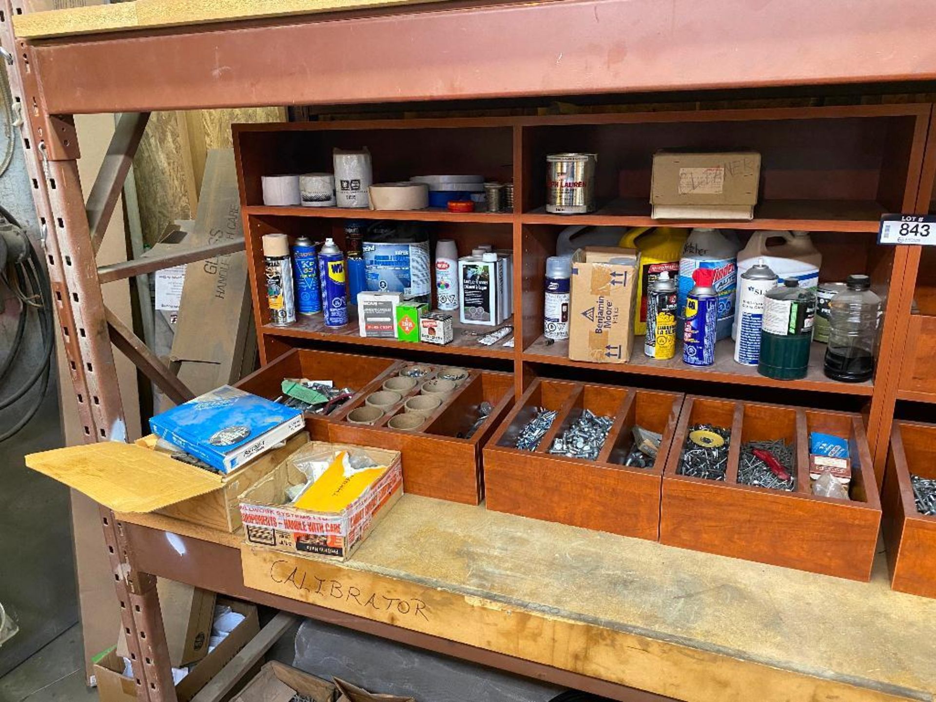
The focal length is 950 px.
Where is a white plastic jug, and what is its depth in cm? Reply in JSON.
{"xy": [723, 266], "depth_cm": 211.4}
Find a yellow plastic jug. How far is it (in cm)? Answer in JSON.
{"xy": [653, 261], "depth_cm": 220.8}
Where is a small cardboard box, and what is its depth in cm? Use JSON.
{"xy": [318, 525], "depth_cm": 185.4}
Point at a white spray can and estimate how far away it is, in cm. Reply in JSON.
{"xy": [751, 311], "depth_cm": 204.0}
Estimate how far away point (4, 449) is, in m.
2.90
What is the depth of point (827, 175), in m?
2.20
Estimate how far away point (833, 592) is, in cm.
175.1
